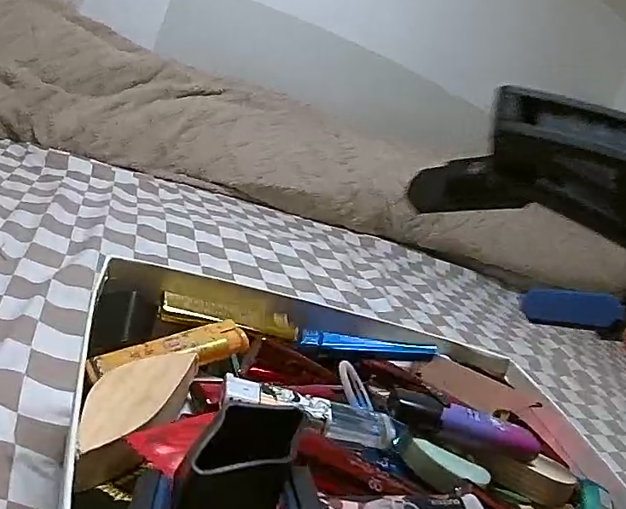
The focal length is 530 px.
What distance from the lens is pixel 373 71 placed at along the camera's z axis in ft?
4.28

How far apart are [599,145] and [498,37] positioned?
1.45 meters

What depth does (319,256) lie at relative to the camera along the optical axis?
0.81 m

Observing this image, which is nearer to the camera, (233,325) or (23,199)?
(233,325)

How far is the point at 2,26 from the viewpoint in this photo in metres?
0.78

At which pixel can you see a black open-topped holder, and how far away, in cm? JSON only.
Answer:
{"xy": [243, 467], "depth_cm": 9.7}

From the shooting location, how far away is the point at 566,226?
1269 mm

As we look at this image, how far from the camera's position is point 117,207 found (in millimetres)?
671

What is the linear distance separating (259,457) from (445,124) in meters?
1.42

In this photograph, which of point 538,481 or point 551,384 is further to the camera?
point 551,384

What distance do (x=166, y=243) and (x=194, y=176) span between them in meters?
0.34

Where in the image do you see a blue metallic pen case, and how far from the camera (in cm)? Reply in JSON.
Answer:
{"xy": [367, 345], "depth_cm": 28.3}

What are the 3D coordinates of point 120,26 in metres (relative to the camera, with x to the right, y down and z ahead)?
(-0.416, -0.552, 1.086)

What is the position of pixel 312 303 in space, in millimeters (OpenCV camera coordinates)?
(0, 29, 317)

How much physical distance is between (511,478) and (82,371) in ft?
0.67

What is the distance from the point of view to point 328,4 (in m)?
1.21

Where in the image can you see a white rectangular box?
[89, 356]

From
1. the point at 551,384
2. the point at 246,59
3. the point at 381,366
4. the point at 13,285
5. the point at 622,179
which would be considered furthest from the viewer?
the point at 246,59

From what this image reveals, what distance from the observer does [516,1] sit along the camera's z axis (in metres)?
1.34

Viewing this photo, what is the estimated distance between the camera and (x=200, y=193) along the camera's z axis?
0.92 meters
